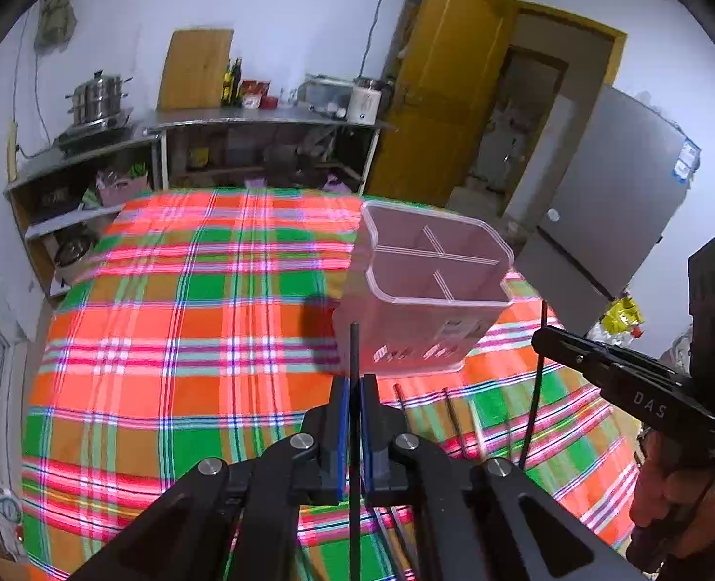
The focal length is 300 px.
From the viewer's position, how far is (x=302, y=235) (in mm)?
425

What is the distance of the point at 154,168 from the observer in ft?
2.922

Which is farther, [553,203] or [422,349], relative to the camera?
[553,203]

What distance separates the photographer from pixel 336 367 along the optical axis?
29.0 centimetres

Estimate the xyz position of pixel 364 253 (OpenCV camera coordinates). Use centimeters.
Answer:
(0.6, -3.1, 24.7)

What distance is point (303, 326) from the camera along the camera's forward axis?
31.3 cm

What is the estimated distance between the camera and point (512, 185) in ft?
9.207

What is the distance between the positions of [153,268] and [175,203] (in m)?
0.207

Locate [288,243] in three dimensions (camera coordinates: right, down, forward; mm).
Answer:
(-96, -66, 403)

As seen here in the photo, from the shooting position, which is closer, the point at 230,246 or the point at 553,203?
the point at 230,246

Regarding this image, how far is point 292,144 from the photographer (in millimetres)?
1494

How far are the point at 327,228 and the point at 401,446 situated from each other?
43.2 cm

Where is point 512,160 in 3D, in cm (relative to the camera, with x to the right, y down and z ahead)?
(212.1, -181.9, 340.4)

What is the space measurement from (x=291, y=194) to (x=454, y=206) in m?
2.526

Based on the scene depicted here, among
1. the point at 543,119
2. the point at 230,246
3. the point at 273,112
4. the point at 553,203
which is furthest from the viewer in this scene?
the point at 543,119

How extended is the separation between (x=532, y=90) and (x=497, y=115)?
2.054ft

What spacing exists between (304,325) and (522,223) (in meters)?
3.150

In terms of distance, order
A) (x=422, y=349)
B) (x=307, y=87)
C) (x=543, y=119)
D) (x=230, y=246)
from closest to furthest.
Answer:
(x=422, y=349)
(x=230, y=246)
(x=307, y=87)
(x=543, y=119)

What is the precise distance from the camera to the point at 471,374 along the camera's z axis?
322 millimetres

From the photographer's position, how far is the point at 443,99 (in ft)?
4.880

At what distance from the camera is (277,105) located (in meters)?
1.277

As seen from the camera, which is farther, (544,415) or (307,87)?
(307,87)

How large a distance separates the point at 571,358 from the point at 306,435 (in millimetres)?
159
